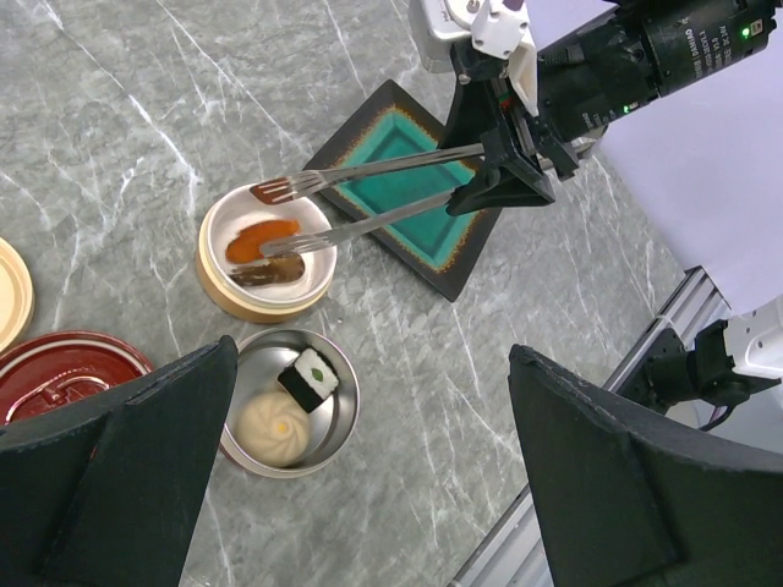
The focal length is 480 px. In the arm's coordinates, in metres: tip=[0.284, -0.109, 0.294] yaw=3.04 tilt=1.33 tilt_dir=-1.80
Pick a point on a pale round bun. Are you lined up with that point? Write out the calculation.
Pale round bun: at (273, 427)
Spot straight below the gripper: (224, 444)
Error right in the image ≈ 0.027 m
Error up in the image ≈ 0.010 m
Image right, in the arm's axes = (cos(yaw), sin(yaw)) = (cos(3.04), sin(3.04)) = (-0.995, 0.101)
Image up, in the arm's axes = (-sin(yaw), cos(yaw)) = (-0.101, -0.995)
Move = error right × image right + error up × image up = 0.027 × (-0.995, 0.101) + 0.010 × (-0.101, -0.995) = (-0.028, -0.007) m
Goal = tip + move = (0.284, -0.109) + (-0.028, -0.007) = (0.256, -0.116) m
Distance to move = √((-0.028)² + (-0.007)²) = 0.029 m
Lined up (within 0.02 m)? 0.029 ≥ 0.02, so no
